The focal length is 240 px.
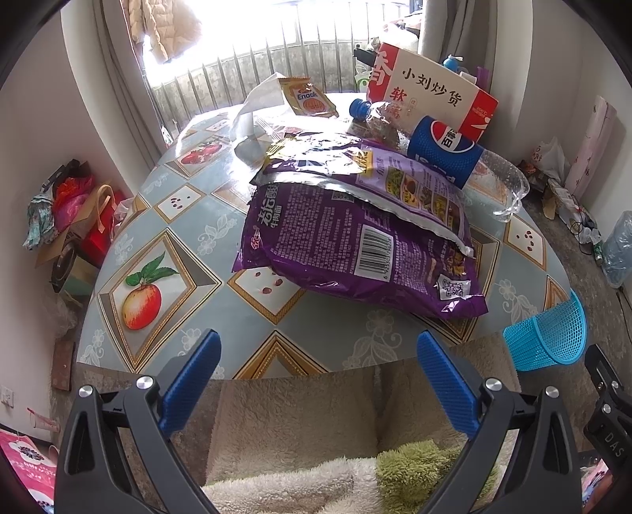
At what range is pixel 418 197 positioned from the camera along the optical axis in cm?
21.2

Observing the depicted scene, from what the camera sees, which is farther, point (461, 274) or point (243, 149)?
point (243, 149)

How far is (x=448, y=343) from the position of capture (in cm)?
16.7

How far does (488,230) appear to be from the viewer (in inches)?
8.88

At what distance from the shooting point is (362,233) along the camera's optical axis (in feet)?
0.599

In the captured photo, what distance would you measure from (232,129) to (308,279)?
0.351 meters

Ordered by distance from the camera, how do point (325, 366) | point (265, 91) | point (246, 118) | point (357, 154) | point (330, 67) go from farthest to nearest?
point (330, 67)
point (246, 118)
point (265, 91)
point (357, 154)
point (325, 366)

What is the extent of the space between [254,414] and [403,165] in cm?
28.5

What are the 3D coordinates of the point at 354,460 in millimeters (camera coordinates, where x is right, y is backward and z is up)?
(34, -160, -167)

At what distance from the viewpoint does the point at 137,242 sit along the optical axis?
0.864ft

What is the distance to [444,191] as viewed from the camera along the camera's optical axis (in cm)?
22.6

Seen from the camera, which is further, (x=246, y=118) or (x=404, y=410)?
(x=246, y=118)

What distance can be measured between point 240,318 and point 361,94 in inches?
23.55

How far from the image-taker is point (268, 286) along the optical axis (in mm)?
213

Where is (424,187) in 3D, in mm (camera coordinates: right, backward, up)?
(110, -219, 81)

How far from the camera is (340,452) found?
17.2 cm

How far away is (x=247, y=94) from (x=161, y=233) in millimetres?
2145

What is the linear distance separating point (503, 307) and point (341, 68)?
7.688ft

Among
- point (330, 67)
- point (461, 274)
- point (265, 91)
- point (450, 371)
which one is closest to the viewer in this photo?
point (450, 371)

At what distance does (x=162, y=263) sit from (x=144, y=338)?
3.55 inches

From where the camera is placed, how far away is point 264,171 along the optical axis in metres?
0.200

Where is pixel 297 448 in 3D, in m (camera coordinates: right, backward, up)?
(-0.016, -0.172, -0.161)

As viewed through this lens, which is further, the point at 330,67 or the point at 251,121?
the point at 330,67
